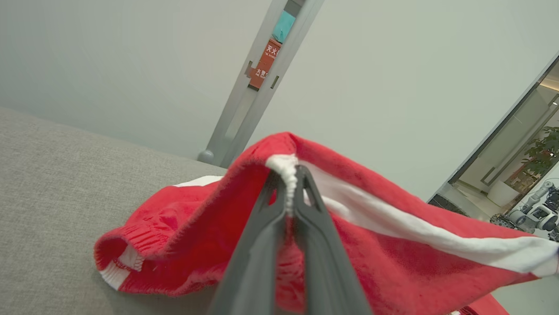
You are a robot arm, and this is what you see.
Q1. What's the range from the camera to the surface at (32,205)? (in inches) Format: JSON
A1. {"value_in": 8.0}

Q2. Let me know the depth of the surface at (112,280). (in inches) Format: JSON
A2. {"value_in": 7.2}

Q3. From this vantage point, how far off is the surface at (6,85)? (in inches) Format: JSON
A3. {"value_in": 19.4}

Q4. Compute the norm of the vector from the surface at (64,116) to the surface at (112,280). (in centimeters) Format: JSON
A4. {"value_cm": 54.2}

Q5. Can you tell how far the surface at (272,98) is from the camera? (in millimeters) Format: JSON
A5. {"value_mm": 677}

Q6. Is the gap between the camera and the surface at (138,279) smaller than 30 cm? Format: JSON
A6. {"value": true}

